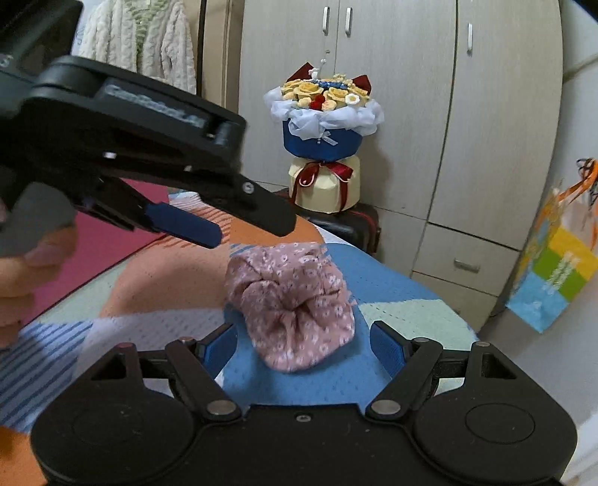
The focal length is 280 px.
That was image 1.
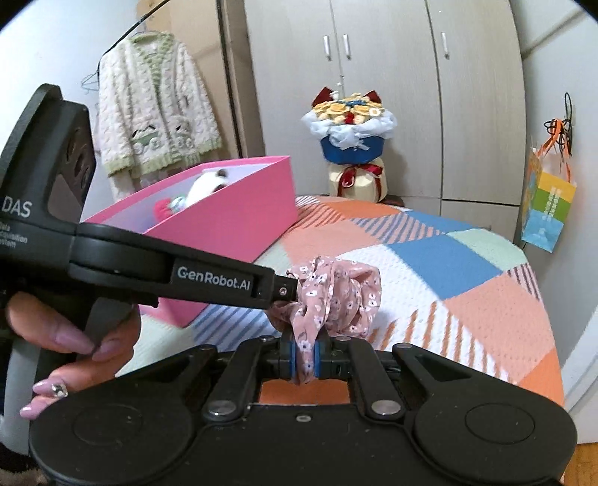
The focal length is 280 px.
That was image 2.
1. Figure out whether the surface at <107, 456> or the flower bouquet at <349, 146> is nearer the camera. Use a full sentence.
Comparing how far the flower bouquet at <349, 146> and the surface at <107, 456> are from the camera, the nearer is the surface at <107, 456>.
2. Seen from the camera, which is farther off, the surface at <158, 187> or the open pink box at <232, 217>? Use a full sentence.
Between the surface at <158, 187> and the open pink box at <232, 217>, the more distant from the lens is the surface at <158, 187>.
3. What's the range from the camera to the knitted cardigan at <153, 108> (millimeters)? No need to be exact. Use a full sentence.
The photo places the knitted cardigan at <153, 108> at a depth of 888 mm.
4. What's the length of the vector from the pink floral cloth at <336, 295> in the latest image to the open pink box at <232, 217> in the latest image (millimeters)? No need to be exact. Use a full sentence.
The vector from the pink floral cloth at <336, 295> in the latest image to the open pink box at <232, 217> in the latest image has a length of 202 mm.
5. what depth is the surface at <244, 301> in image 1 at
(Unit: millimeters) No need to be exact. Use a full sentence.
Looking through the camera, the surface at <244, 301> in image 1 is about 206 mm away.
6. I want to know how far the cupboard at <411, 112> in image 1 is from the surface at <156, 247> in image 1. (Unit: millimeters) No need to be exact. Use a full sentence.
A string stretched from the cupboard at <411, 112> in image 1 to the surface at <156, 247> in image 1 would measure 741 mm.
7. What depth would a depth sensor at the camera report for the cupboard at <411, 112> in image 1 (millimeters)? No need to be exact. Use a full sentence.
Relative to the camera, the cupboard at <411, 112> in image 1 sits at a depth of 671 mm.
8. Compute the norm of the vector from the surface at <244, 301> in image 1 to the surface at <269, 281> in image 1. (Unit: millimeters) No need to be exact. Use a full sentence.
The surface at <244, 301> in image 1 and the surface at <269, 281> in image 1 are 24 mm apart.
